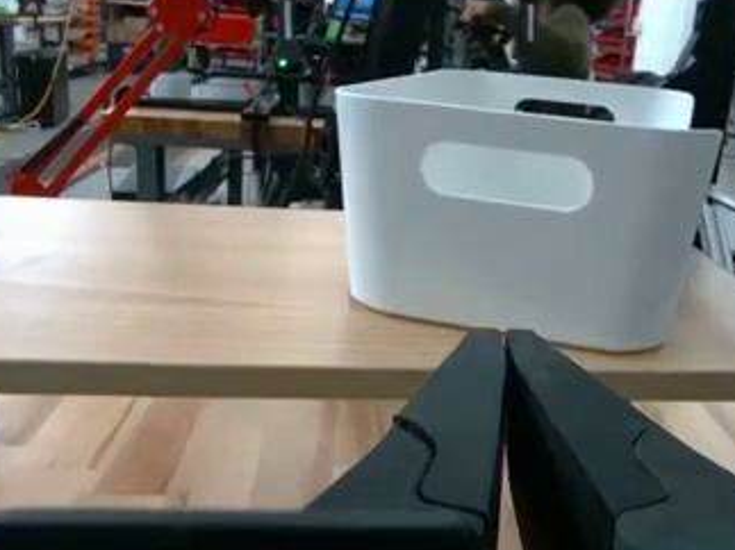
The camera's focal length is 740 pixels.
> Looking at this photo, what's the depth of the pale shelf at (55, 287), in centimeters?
31.1cm, roughly.
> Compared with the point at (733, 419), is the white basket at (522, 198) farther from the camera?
Nope.
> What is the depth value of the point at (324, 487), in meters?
Around 0.413m.
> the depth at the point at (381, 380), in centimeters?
25.7cm from the camera.
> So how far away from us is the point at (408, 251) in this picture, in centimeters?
Roughly 27.6cm from the viewpoint.
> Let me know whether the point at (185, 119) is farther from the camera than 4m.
Nope.
